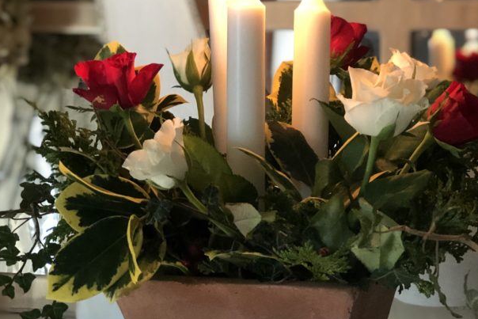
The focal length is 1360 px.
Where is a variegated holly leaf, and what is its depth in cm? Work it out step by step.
Location: (95, 259)
Edge pixels: (47, 298), (140, 222)
Size in the image = sqrt((140 - 47)**2 + (298 - 222)**2) = 120 px
Actual size ~ 6.6 cm
Distance = focal length * actual size / size in the image = 1360 * 6.6 / 120 = 74.8 cm
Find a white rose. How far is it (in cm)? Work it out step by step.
Location: (383, 100)
Edge pixels: (343, 105), (425, 93)
Size in the image = sqrt((425 - 343)**2 + (105 - 93)**2) = 83 px
Actual size ~ 4.5 cm
Distance = focal length * actual size / size in the image = 1360 * 4.5 / 83 = 73.7 cm
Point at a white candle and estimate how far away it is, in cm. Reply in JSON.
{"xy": [247, 72], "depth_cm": 79.2}
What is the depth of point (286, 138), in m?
0.79
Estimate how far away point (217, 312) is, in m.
0.77
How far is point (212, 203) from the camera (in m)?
0.74
